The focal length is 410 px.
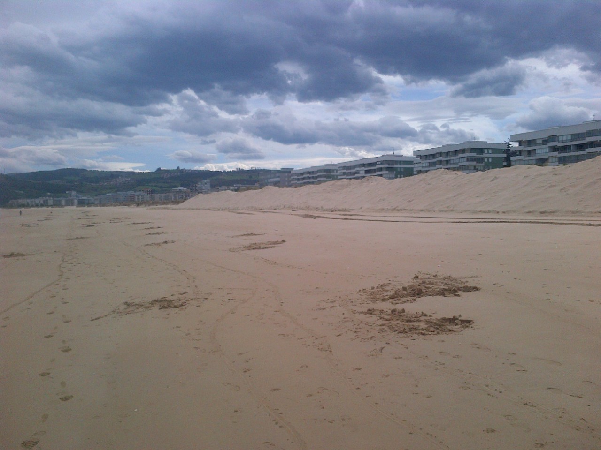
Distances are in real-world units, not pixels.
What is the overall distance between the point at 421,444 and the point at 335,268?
20.9 feet

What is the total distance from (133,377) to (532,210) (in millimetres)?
22105

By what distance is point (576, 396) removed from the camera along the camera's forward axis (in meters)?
3.35

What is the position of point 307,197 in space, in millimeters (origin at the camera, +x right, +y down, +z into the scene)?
(840, -3387, 50188)

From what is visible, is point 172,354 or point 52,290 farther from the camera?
point 52,290

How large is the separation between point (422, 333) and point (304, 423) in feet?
7.61

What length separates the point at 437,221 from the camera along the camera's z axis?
1916 cm

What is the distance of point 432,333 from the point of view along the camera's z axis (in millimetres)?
4977

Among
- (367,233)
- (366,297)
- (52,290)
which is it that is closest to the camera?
(366,297)

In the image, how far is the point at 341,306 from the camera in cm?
636

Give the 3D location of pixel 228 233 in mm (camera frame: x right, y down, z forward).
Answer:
(-3210, 387, 18125)

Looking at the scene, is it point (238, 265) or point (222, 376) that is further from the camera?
point (238, 265)

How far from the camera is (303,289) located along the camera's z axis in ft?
24.7

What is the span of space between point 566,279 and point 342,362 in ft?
15.5

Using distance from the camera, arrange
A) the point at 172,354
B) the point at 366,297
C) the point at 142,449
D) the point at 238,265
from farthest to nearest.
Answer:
the point at 238,265 > the point at 366,297 > the point at 172,354 > the point at 142,449

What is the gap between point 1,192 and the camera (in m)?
63.3

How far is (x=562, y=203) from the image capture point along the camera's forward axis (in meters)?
20.8

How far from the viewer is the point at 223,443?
3.04 m

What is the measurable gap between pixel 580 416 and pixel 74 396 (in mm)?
4371

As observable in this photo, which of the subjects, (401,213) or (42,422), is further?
(401,213)

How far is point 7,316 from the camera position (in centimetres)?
686

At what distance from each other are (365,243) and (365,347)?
807 cm

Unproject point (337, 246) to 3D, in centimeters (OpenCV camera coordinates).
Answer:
(114, 65, 1243)
